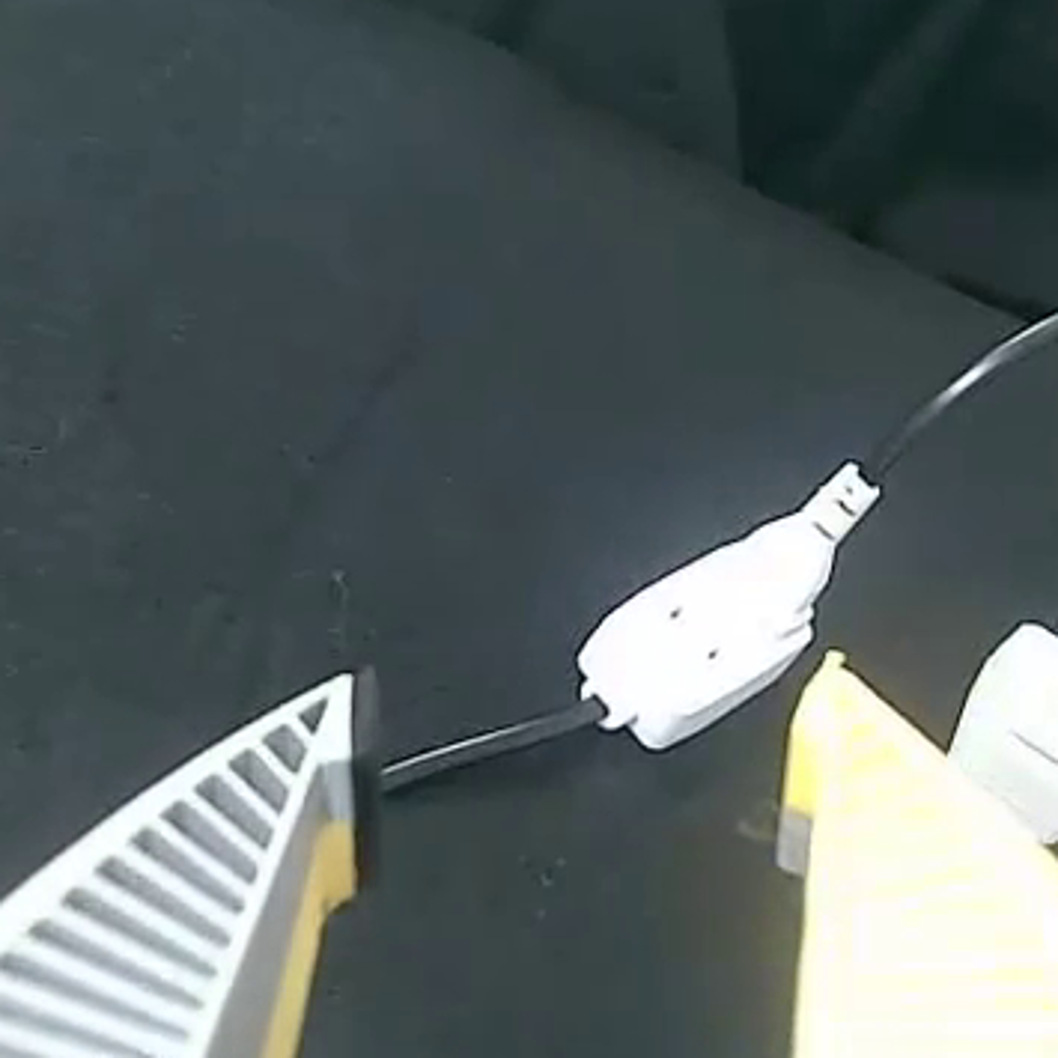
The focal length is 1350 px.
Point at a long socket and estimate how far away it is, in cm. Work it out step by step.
Position in the image: (710, 636)
Edges: (707, 554), (777, 665)
Span in the image = sqrt((777 - 707)**2 + (665 - 554)**2) = 131 px
Real span ~ 2.8 cm
Depth = focal length * real span / span in the image = 1350 * 2.8 / 131 = 28.9 cm
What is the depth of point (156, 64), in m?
0.386
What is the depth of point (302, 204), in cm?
36.8
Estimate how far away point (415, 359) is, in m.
0.343
